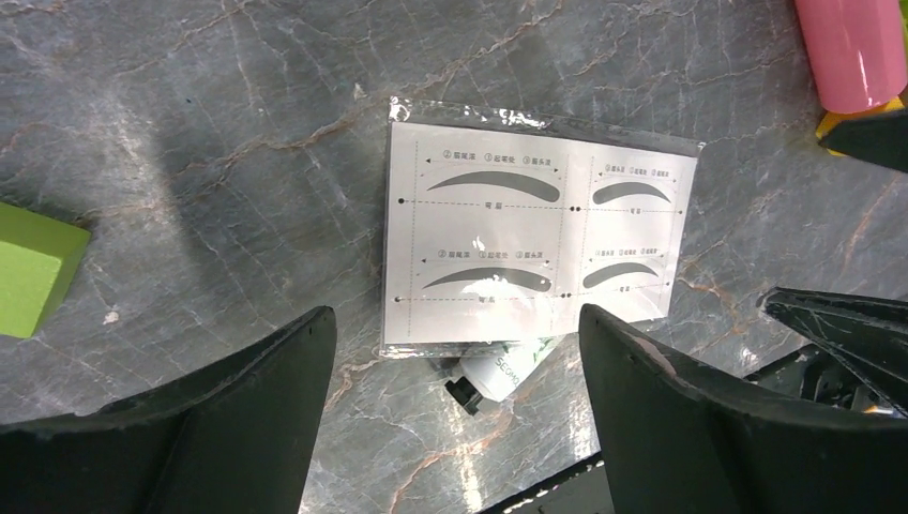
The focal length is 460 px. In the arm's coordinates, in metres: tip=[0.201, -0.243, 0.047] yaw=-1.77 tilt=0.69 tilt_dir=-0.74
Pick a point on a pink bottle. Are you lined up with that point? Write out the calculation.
Pink bottle: pixel (849, 27)
Going straight down, the gripper lands at: (419, 280)
Error right in the picture ≈ 0.191 m
Error up in the picture ≈ 0.097 m
Picture right, in the arm's axes = (cos(yaw), sin(yaw)) = (cos(-1.77), sin(-1.77)) = (-0.198, -0.980)
Picture up, in the arm's axes = (-sin(yaw), cos(yaw)) = (0.980, -0.198)
Move = error right · picture right + error up · picture up = 0.191 · (-0.198, -0.980) + 0.097 · (0.980, -0.198) = (0.057, -0.206) m
Target = tip + move = (0.201, -0.243) + (0.057, -0.206) = (0.258, -0.449) m
Distance to move = √(0.057² + (-0.206)²) = 0.214 m
Lined up (within 0.02 m)? 0.214 ≥ 0.02, so no
